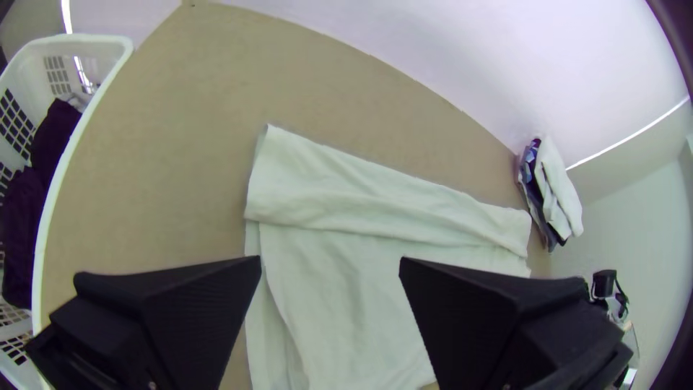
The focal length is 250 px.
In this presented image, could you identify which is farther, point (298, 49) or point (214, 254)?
point (298, 49)

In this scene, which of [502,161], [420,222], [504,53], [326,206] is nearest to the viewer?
[326,206]

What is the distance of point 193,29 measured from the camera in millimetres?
277

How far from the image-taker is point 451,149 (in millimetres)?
446

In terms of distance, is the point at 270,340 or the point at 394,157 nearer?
the point at 270,340

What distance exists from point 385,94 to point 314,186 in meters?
0.238

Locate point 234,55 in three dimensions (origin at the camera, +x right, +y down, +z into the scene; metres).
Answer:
(-0.135, -0.206, 0.295)

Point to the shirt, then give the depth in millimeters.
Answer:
(346, 289), 263 millimeters

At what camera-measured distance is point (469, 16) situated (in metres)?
0.341

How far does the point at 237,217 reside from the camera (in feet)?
0.780

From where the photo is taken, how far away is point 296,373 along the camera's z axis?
0.688ft

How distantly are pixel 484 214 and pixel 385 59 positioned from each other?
1.242 ft

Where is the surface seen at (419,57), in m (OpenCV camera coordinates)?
(0.203, -0.320, 0.468)

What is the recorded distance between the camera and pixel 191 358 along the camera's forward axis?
5.3 cm

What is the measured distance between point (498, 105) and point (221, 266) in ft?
2.518

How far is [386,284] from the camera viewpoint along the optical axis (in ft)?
0.943

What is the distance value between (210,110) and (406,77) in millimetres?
394

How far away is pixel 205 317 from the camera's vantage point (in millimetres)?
63
